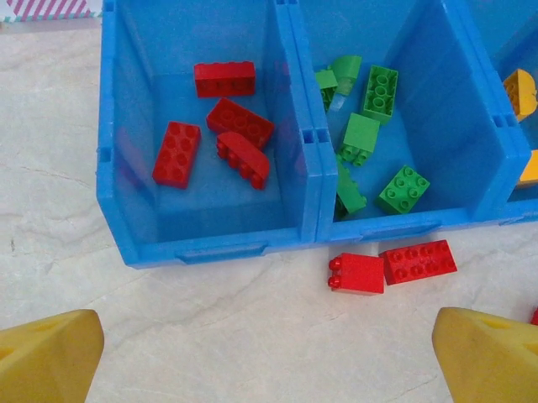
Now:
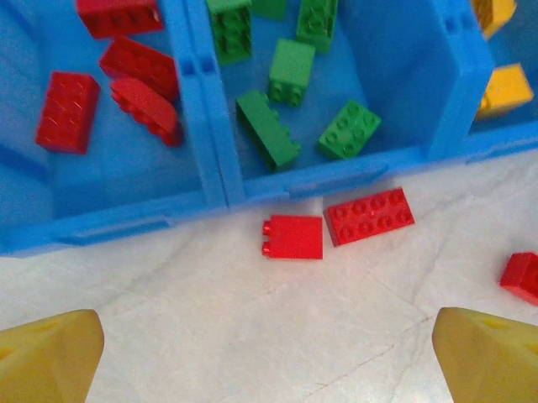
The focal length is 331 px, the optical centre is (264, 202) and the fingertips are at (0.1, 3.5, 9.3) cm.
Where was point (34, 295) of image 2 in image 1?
[135, 303]
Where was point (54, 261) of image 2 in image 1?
[153, 275]
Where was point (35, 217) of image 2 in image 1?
[150, 236]
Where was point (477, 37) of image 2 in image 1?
[518, 132]
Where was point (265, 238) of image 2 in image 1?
[336, 272]
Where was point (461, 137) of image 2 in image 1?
[503, 204]
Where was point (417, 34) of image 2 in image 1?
[468, 123]
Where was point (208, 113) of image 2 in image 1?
[323, 171]
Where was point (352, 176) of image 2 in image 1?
[411, 227]
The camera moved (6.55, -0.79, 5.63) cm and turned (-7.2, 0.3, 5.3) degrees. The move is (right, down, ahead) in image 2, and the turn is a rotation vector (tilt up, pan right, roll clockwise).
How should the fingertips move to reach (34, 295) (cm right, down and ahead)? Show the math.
Same point in image 1: (135, 303)
Lens distortion: small
Without the rotation = (135, 303) rotated by (7.2, -0.3, -5.3) degrees = (145, 270)
Disparity in x = 145 - 34 = 111 px
Pixels from centre = 145 - 264 = -119 px
Depth = (focal length · move right - pixels from centre · move ahead) / disparity = (331 · 6.55 - (-119) · 5.63) / 111 = (2168.05 - (-669.97)) / 111 = 2838.02 / 111 = 25.6 cm
Right of the camera ≈ -18.0 cm
Down from the camera ≈ 7.3 cm
From the fingertips = (right, down, depth) - fingertips = (-18.0, 7.3, 25.6) - (0.1, 3.5, 9.3) = (-18.1, 3.8, 16.3) cm
If I closed now, would that point be between the fingertips? no
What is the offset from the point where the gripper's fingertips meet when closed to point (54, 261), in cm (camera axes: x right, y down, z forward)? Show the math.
Same point in image 1: (153, 275)
Lens distortion: small
Without the rotation = (153, 275) rotated by (7.2, -0.3, -5.3) degrees = (159, 242)
Disparity in x = 159 - 54 = 105 px
Pixels from centre = 159 - 264 = -105 px
Depth = (focal length · move right - pixels from centre · move ahead) / disparity = (331 · 6.55 - (-105) · 5.63) / 105 = (2168.05 - (-591.15)) / 105 = 2759.2 / 105 = 26.3 cm
Right of the camera ≈ -16.9 cm
Down from the camera ≈ 4.7 cm
From the fingertips = (right, down, depth) - fingertips = (-16.9, 4.7, 26.3) - (0.1, 3.5, 9.3) = (-17.0, 1.2, 17.0) cm
If I closed now, would that point be between the fingertips? no
